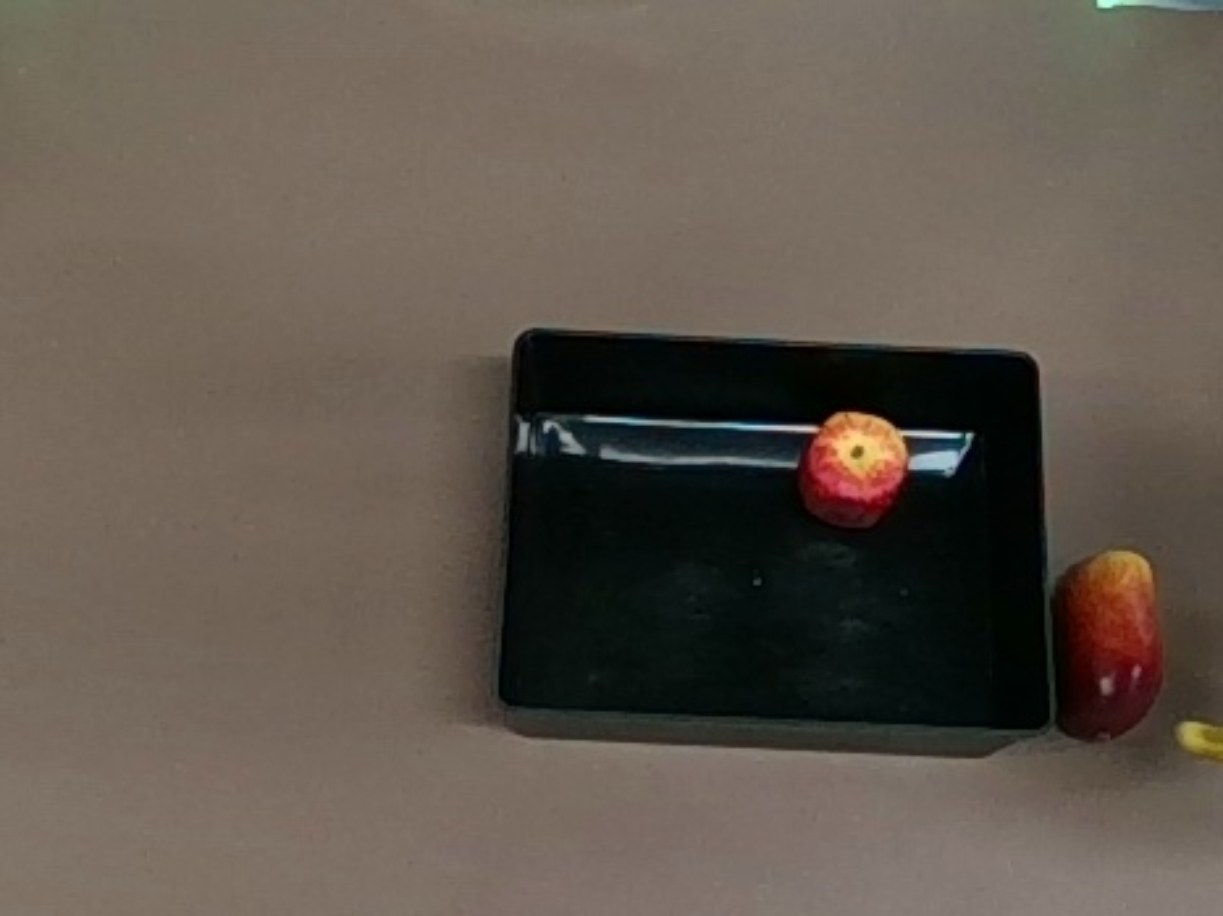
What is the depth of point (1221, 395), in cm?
115.0
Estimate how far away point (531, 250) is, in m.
1.19
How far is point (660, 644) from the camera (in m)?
1.09
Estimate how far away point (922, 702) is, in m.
1.08
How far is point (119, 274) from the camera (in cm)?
118.3
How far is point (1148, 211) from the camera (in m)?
1.20
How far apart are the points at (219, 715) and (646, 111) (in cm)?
52.1
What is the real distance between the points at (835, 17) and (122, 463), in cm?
60.5
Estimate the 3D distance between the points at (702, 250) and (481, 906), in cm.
47.4
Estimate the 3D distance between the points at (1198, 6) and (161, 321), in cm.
78.1
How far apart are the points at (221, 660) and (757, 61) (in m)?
0.57
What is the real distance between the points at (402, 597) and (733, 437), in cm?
24.6
